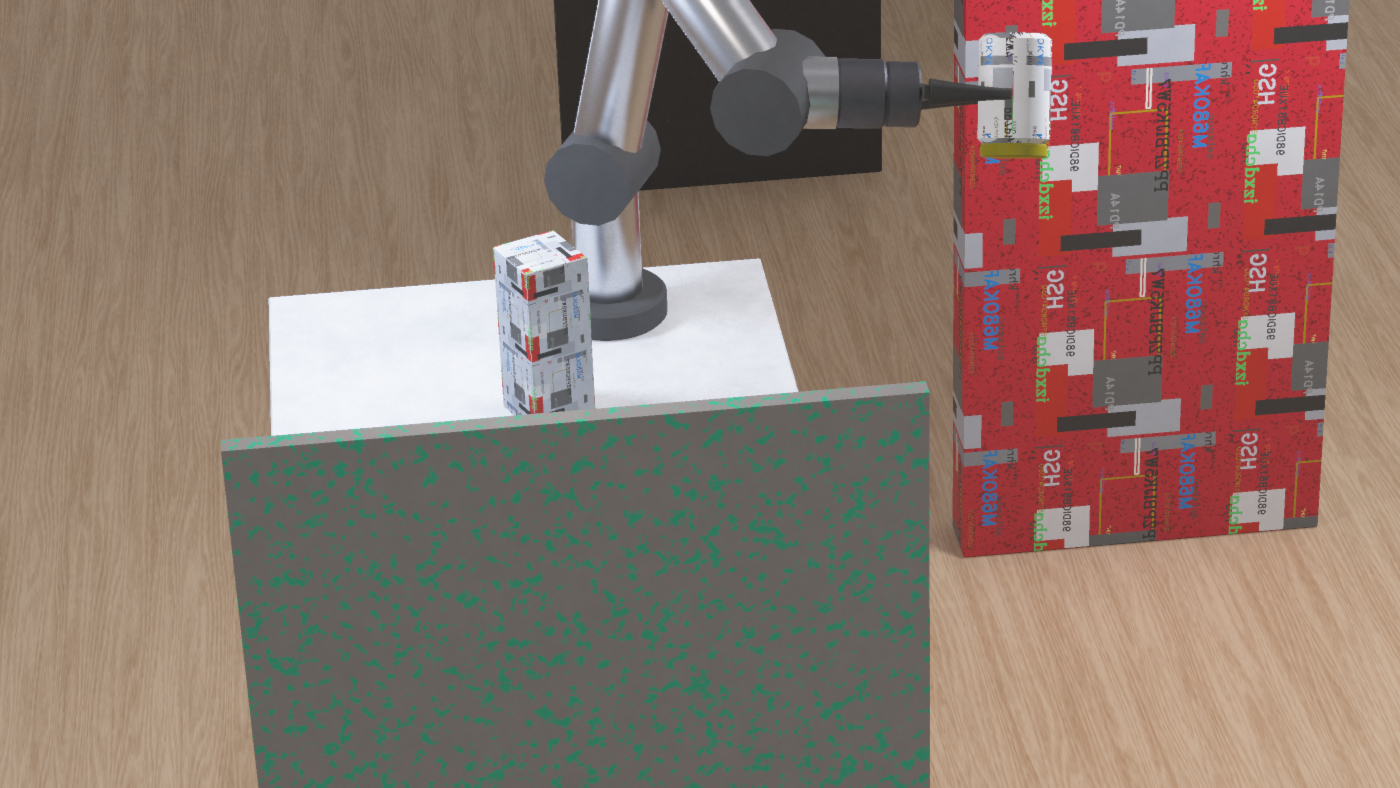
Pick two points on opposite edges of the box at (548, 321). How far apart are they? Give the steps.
Actual size: about 10.5 cm
Opposite edges: (498, 325), (590, 319)
Apparent size = sqrt((590 - 498)^2 + (325 - 319)^2) = 92 px
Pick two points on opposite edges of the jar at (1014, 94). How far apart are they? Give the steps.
Actual size: about 13.4 cm
Opposite edges: (1013, 158), (1015, 32)
Apparent size = sqrt((1015 - 1013)^2 + (158 - 32)^2) = 126 px
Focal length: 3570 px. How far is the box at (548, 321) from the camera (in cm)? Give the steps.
Depth = focal length * actual size / apparent size = 3570 * 10.5 / 92 = 407.4 cm
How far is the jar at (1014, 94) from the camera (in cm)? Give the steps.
Depth = focal length * actual size / apparent size = 3570 * 13.4 / 126 = 379.7 cm
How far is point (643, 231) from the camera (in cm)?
613.0
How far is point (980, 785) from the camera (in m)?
4.669
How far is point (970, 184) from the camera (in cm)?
487.3
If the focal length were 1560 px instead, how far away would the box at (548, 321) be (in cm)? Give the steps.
Depth = focal length * actual size / apparent size = 1560 * 10.5 / 92 = 178.0 cm
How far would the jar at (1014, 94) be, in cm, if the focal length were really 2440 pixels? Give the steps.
Depth = focal length * actual size / apparent size = 2440 * 13.4 / 126 = 259.5 cm
